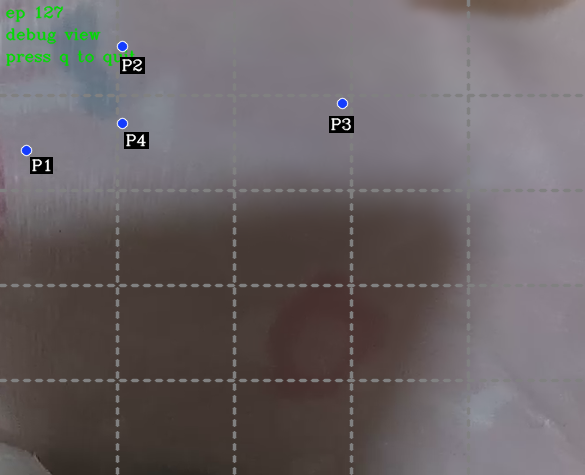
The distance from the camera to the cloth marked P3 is 6.3 cm.
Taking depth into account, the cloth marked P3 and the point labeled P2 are 2.6 cm apart.
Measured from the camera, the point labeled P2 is 6.1 cm away.
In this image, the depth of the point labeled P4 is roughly 6.6 cm.
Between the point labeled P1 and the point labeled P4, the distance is 1.5 cm.
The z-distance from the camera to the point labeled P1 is 6.9 cm.
